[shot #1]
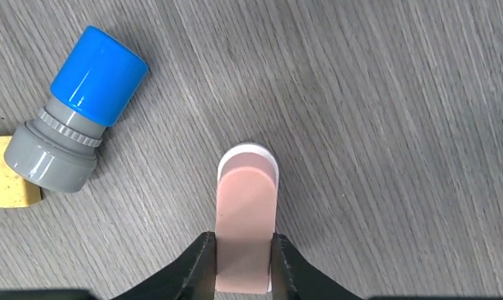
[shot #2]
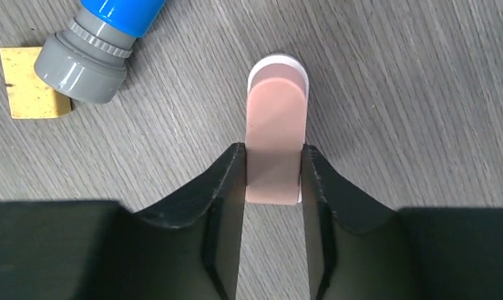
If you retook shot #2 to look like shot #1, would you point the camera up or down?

Up

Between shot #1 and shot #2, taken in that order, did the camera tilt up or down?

Down

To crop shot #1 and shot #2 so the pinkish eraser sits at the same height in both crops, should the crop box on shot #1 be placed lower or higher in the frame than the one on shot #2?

Lower

